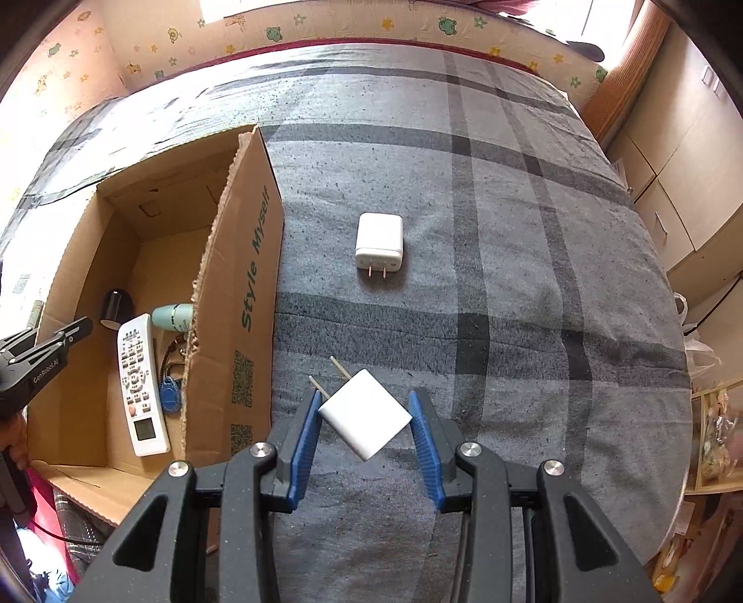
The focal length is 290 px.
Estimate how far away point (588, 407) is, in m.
0.198
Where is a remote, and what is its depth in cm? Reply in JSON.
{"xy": [138, 371], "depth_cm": 20.2}
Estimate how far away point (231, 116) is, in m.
0.400
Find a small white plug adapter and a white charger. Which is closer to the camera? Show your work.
Small white plug adapter: at (362, 411), depth ≈ 10.7 cm
White charger: at (380, 231), depth ≈ 25.4 cm
Comparison: 10.7 < 25.4
Closer to the camera: small white plug adapter
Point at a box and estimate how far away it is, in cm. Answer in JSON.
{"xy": [163, 231], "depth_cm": 27.5}
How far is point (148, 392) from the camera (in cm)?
19.7
